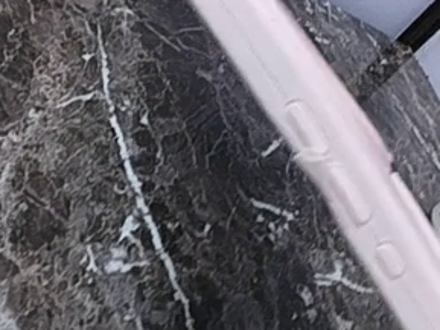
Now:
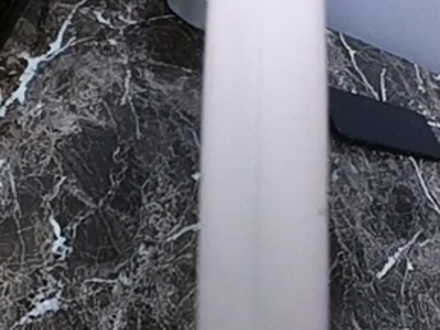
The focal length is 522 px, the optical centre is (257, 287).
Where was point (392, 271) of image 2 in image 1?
[276, 152]
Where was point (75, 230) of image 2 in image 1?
out of view
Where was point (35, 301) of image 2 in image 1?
out of view
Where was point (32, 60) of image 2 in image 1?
out of view
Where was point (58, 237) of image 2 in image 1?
out of view
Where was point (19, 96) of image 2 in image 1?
out of view
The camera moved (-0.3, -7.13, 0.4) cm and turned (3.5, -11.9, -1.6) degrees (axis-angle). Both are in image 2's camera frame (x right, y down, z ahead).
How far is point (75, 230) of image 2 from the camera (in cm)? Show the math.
Match in image 1: out of view, so can't triangulate
Depth by eye ≈ 31.0 cm
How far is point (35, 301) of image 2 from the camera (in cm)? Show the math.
Match in image 1: out of view, so can't triangulate
Depth by eye ≈ 27.7 cm
